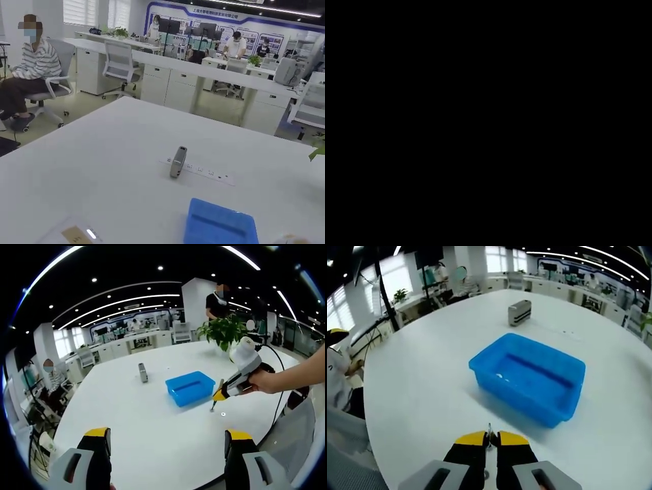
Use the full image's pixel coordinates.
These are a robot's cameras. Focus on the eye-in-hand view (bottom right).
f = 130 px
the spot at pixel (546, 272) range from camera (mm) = 3610
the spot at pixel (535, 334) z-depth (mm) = 344
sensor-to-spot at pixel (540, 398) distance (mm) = 196
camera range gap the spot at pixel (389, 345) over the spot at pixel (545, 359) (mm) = 192
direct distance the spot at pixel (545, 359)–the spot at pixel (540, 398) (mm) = 76
